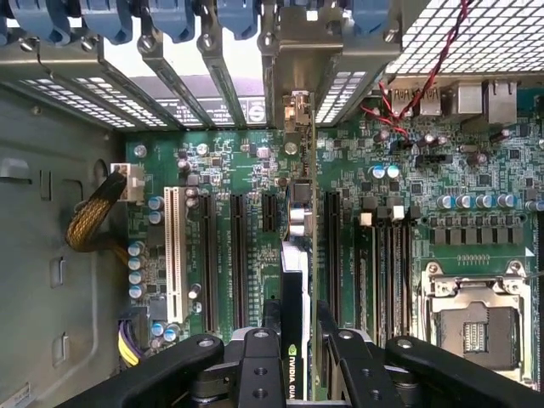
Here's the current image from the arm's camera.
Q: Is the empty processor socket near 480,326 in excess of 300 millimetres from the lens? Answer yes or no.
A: no
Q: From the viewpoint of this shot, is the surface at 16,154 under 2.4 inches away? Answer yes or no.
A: no
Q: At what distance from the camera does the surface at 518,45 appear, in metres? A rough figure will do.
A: around 0.15 metres
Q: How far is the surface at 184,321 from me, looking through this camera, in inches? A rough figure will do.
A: around 9 inches
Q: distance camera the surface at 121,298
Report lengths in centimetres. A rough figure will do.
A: around 22 centimetres
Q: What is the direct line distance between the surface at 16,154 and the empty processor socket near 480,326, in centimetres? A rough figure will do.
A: around 28 centimetres
